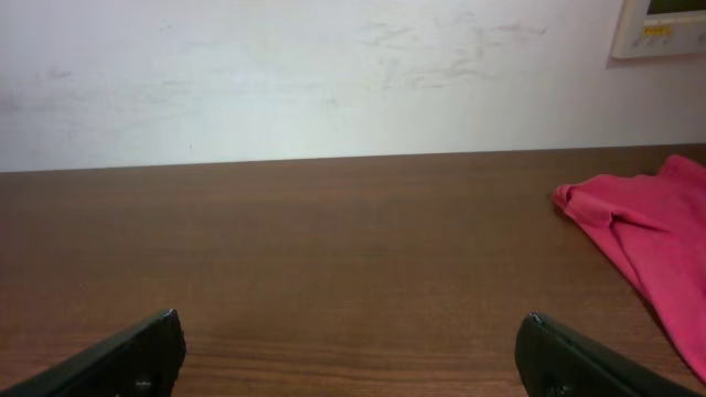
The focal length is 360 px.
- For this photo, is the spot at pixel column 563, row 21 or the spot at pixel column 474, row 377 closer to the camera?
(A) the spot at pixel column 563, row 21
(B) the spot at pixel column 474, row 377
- B
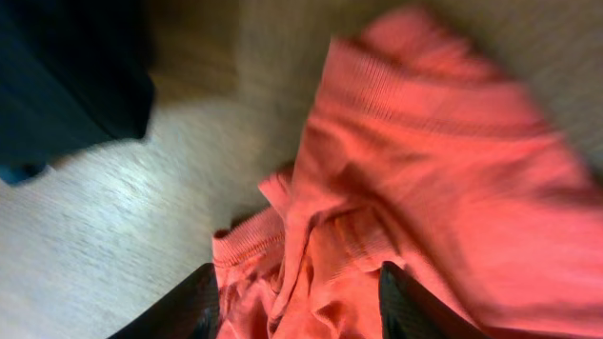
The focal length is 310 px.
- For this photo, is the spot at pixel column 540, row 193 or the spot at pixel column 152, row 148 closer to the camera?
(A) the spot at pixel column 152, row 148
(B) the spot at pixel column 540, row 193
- B
